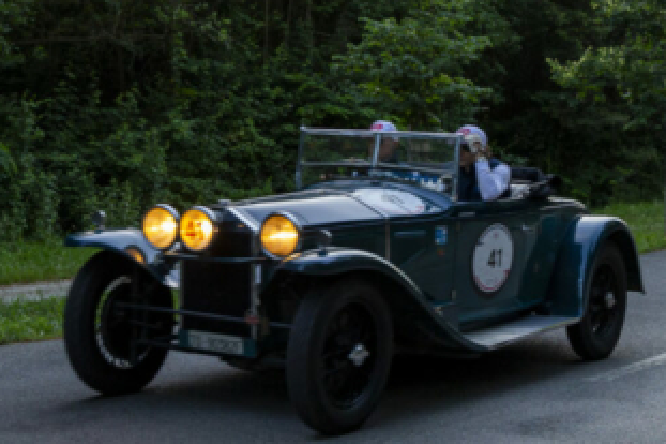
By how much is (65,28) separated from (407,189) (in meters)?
17.4

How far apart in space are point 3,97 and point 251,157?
607cm

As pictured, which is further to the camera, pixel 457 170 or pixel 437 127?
pixel 437 127

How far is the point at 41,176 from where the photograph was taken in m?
19.9

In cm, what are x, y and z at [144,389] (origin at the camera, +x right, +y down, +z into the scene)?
(-128, 114, 756)

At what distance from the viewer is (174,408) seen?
6.98m

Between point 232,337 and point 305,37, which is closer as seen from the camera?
point 232,337

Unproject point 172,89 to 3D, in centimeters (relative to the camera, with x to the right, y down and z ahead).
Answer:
(-371, -307, 2583)

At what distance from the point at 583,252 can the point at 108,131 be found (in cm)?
1643

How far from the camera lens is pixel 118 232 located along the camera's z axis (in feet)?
24.0

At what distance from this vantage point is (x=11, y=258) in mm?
15486

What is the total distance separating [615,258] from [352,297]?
3462mm

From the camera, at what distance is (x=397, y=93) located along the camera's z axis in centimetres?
1888

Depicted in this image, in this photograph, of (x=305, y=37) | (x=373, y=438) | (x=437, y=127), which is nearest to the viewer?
(x=373, y=438)

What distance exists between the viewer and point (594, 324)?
8941 millimetres

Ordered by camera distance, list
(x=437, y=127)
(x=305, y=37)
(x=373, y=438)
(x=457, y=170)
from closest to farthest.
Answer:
(x=373, y=438) < (x=457, y=170) < (x=437, y=127) < (x=305, y=37)

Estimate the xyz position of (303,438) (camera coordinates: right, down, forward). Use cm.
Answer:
(-17, 121, 628)

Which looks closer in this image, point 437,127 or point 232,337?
point 232,337

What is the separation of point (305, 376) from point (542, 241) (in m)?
3.15

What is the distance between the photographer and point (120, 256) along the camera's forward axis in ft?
23.7

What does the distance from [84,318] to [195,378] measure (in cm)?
113

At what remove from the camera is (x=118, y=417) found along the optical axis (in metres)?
6.74

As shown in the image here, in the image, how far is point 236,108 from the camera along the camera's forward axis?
26.6 metres
